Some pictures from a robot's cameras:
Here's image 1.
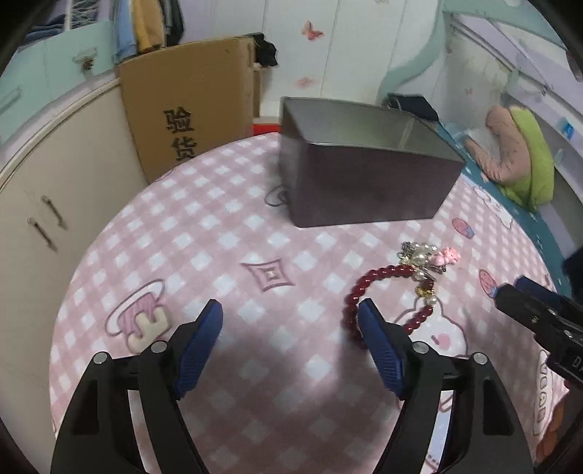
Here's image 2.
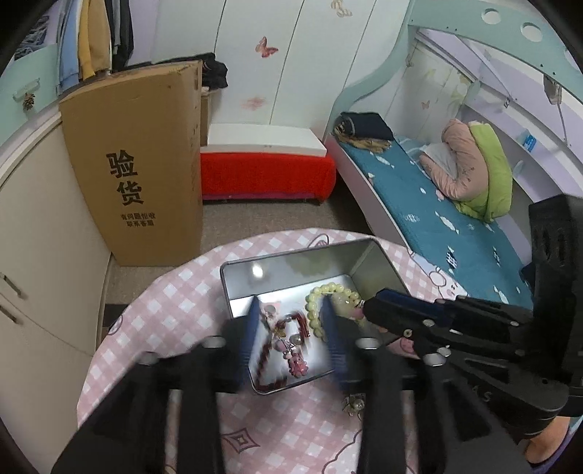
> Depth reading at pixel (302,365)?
18 centimeters
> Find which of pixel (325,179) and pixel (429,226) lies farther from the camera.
pixel (325,179)
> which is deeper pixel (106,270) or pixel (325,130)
pixel (325,130)
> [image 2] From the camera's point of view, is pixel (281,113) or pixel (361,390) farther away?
pixel (281,113)
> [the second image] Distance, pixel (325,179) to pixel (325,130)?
42 centimeters
